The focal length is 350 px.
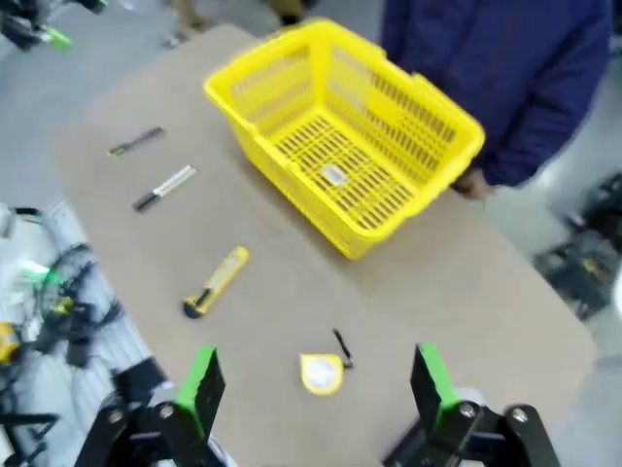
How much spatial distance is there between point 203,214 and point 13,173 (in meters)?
2.207

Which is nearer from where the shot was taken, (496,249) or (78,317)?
(496,249)

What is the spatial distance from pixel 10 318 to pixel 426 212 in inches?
40.01

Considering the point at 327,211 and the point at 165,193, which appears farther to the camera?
the point at 165,193

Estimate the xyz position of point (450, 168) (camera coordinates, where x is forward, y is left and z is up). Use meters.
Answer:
(0.420, -0.179, 0.094)

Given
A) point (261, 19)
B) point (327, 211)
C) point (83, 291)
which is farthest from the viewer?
point (261, 19)

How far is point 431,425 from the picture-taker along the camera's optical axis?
0.312 feet

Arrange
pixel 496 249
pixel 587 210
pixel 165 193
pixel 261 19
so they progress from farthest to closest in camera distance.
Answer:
pixel 261 19
pixel 587 210
pixel 165 193
pixel 496 249

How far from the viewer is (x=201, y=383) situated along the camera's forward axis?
0.110 m

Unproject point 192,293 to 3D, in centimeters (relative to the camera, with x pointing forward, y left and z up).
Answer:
(55.3, 19.3, -8.3)

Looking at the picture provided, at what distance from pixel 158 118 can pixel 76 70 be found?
7.571 ft

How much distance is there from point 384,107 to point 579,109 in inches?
15.64

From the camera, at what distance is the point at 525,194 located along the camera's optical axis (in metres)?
1.714

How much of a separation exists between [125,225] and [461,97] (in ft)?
2.317

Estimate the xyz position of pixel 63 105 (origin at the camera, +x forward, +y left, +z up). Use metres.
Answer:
(1.949, 1.774, 0.984)

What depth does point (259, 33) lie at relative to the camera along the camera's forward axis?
7.012ft

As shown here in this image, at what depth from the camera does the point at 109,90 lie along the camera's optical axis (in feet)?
2.418

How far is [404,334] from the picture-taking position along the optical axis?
20.68 inches

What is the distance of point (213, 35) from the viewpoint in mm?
810

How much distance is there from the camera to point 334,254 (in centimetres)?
57.8

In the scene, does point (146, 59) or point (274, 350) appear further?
point (146, 59)

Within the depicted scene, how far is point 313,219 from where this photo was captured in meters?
0.558

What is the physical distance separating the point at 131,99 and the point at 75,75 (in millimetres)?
2147
